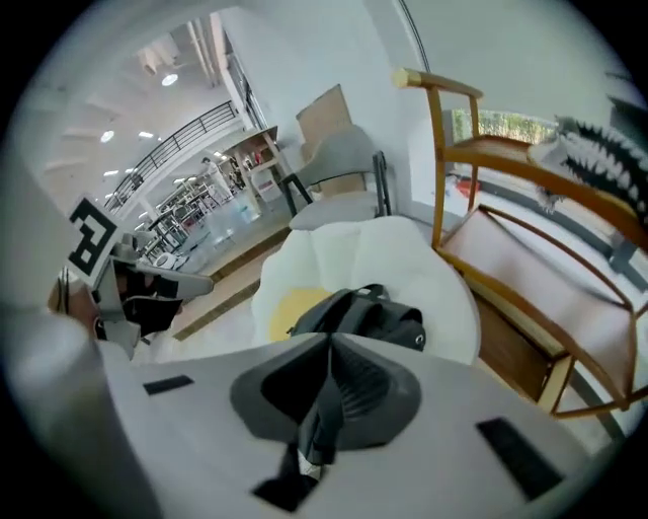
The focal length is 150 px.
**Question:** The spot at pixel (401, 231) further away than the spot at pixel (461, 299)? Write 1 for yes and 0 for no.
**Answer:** 1

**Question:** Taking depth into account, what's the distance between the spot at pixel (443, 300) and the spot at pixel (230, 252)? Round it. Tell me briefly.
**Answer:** Looks like 158 centimetres.

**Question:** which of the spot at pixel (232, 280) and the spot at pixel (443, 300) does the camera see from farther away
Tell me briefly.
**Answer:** The spot at pixel (232, 280), by depth.

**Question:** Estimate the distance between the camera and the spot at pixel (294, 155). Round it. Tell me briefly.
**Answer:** 135 centimetres.

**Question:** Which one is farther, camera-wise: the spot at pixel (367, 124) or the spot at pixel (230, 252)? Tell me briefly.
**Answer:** The spot at pixel (230, 252), it's more distant.

